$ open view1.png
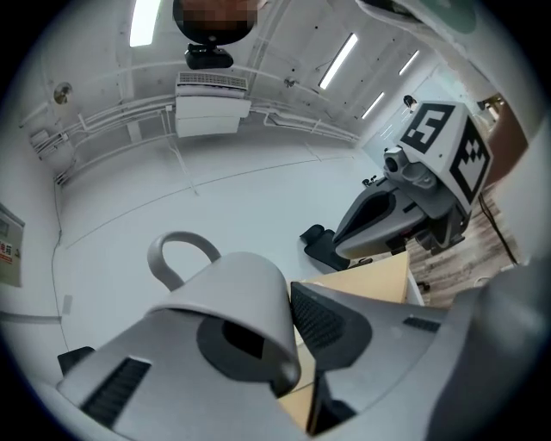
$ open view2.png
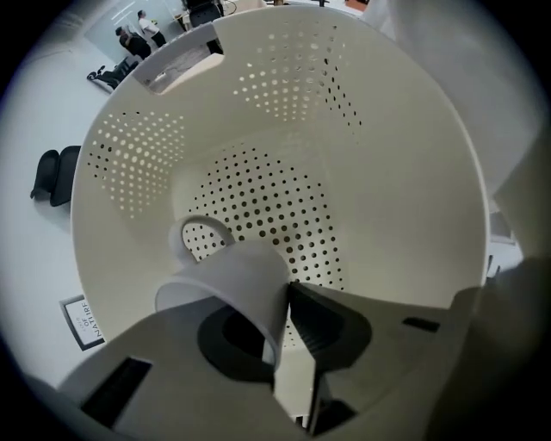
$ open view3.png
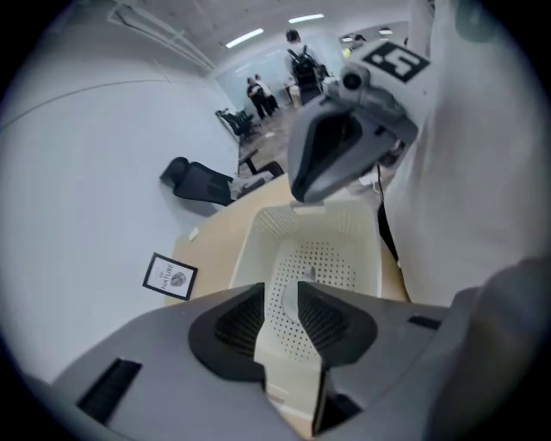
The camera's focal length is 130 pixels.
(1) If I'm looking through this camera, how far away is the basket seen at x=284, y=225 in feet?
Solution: approximately 1.1 feet
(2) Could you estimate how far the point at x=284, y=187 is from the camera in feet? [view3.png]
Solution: approximately 1.6 feet
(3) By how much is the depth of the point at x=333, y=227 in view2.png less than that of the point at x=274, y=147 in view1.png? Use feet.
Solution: 6.3 feet
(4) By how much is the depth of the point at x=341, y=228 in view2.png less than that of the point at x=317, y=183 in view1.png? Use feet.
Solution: 6.3 feet
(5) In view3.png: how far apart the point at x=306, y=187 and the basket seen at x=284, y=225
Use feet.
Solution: approximately 0.8 feet
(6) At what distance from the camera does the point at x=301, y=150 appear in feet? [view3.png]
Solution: approximately 0.3 feet
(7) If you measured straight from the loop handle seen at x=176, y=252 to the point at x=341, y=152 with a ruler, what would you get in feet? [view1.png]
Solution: approximately 15.0 feet
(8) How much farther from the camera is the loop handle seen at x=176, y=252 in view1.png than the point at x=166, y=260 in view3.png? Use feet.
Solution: 1.4 feet
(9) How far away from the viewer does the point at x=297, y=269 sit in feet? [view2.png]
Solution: approximately 0.6 feet
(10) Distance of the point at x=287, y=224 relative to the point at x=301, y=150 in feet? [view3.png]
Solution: approximately 0.8 feet
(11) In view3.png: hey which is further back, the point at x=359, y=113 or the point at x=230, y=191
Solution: the point at x=230, y=191
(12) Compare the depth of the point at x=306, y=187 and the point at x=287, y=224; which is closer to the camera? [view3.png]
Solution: the point at x=306, y=187
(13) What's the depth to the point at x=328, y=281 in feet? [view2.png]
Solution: approximately 0.6 feet
